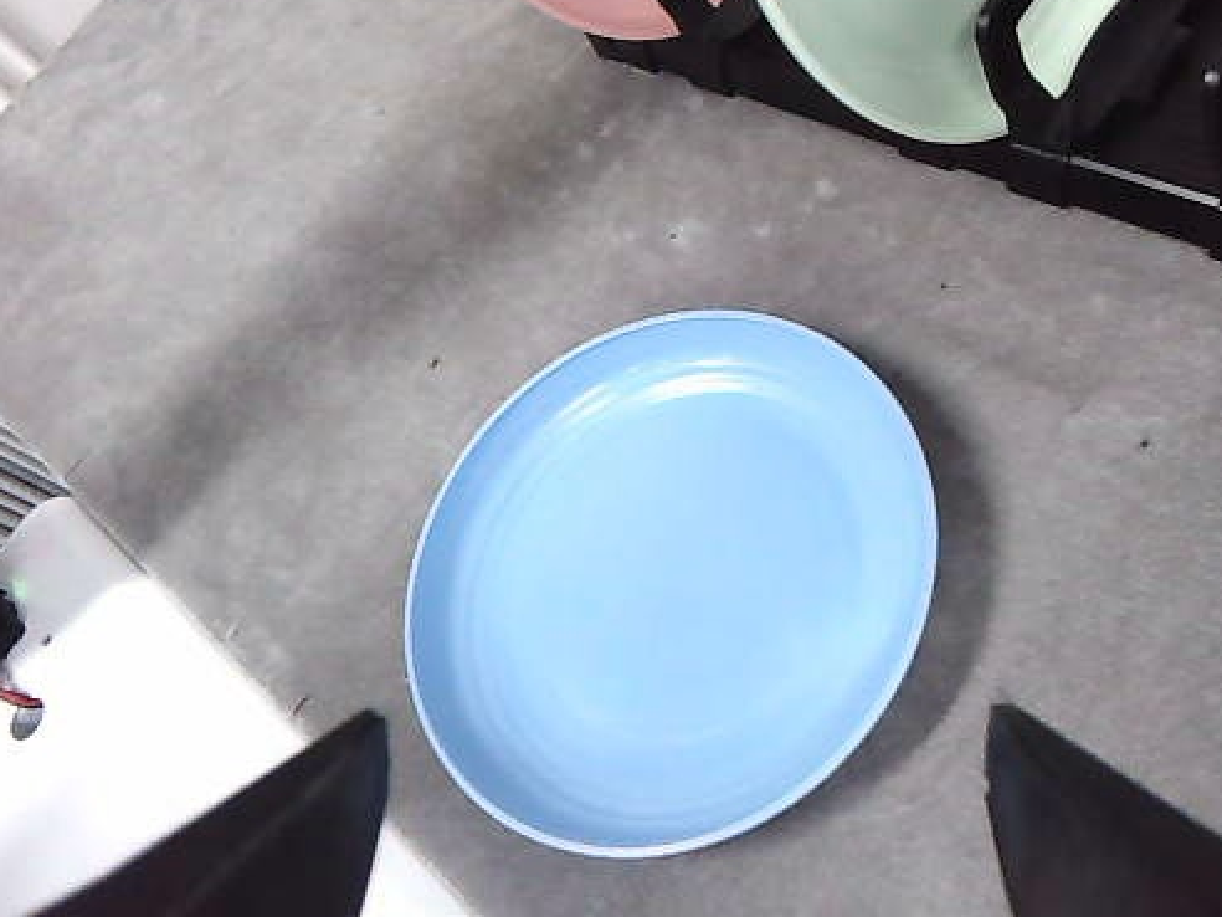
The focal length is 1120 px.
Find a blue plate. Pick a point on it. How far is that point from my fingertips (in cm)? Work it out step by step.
Where the fingertips would meet: pixel (692, 745), depth ≈ 12.3 cm
Blue plate: pixel (671, 580), depth ≈ 39.7 cm
Forward = object depth − fingertip depth = 39.7 − 12.3 = 27.4 cm
Right of the fingertips ≈ -0.5 cm
Down from the fingertips ≈ 0.7 cm
Straight-line distance = √(forward² + right² + down²) = √(27.4² + (-0.5)² + 0.7²) = 27.4 cm
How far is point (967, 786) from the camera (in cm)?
33.7
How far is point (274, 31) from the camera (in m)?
0.680
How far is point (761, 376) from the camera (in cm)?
40.8
